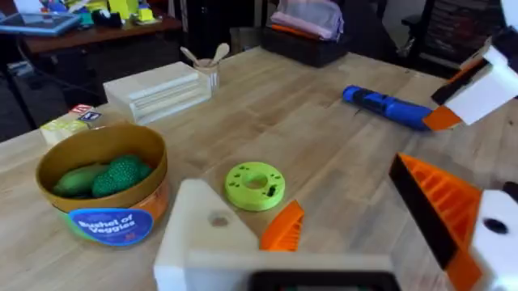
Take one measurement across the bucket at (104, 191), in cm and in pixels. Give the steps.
True span ≈ 14.7 cm
Opposite edges: (99, 129), (106, 244)
Apparent span = √((106 − 99)² + (244 − 129)²) = 115 px
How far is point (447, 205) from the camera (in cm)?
12.9
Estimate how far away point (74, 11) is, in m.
1.314
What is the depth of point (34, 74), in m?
2.237
